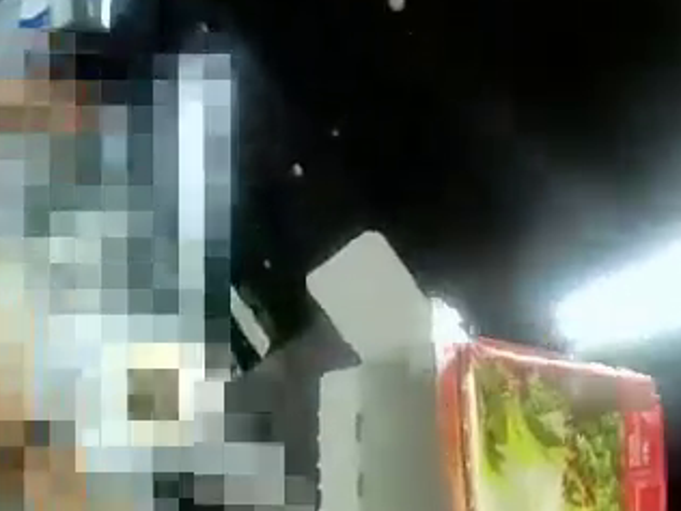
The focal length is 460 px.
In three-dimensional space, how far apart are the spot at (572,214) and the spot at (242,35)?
2.72 m
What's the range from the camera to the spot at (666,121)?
1.28 m
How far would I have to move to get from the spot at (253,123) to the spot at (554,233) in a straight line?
2.61 m
